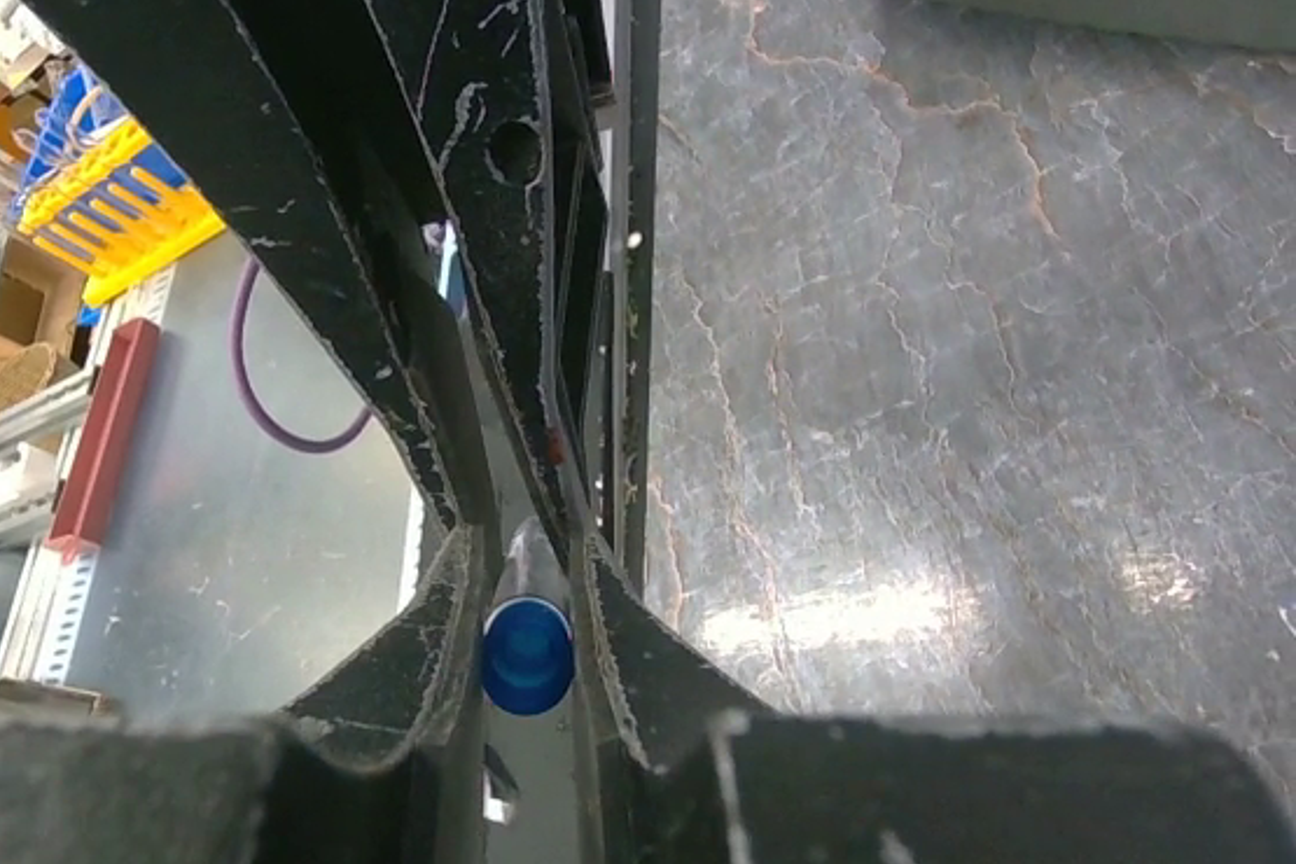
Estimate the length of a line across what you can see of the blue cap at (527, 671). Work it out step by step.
Actual span ≈ 1.5 cm
Edge pixels: (525, 715), (532, 599)
Span in pixels = √((532 − 525)² + (715 − 599)²) = 116 px
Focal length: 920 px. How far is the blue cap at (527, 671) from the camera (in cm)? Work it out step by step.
Depth = focal length × actual span / span in pixels = 920 × 1.5 / 116 = 11.9 cm
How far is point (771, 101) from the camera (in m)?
0.47
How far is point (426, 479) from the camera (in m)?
0.15
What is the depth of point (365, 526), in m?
0.53
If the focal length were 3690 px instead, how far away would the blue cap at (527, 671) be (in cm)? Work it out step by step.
Depth = focal length × actual span / span in pixels = 3690 × 1.5 / 116 = 47.7 cm
